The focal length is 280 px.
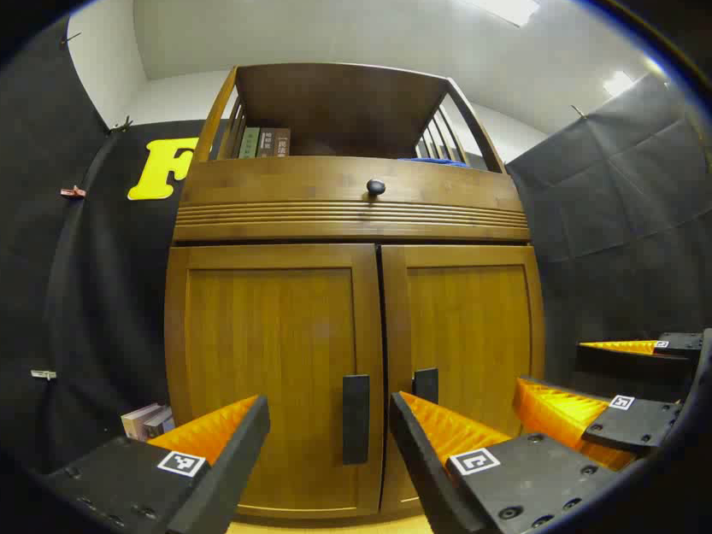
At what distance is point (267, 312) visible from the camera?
31.6 centimetres

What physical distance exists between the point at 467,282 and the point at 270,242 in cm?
28.1

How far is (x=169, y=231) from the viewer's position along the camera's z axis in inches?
27.52

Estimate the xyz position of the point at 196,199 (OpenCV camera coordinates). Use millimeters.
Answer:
(-229, -112, 335)

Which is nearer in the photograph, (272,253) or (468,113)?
(272,253)

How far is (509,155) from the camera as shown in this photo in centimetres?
171.9

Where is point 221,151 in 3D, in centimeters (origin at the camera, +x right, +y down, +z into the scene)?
(-29.0, -29.3, 50.1)

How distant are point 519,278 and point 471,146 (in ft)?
4.946

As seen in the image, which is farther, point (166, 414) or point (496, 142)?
point (496, 142)

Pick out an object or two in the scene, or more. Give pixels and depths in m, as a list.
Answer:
- dark vertical handle (356, 418): 0.273 m
- round dark knob (374, 186): 0.366 m

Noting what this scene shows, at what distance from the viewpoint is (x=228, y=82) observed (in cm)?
45.4

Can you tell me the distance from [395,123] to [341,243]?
662 millimetres

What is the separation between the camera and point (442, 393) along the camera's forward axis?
0.330 m

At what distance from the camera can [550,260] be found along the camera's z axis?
966mm

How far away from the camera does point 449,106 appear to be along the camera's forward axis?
1.592 metres

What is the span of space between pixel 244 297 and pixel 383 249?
192mm

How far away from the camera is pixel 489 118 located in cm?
180.3

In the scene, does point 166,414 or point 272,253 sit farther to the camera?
point 166,414
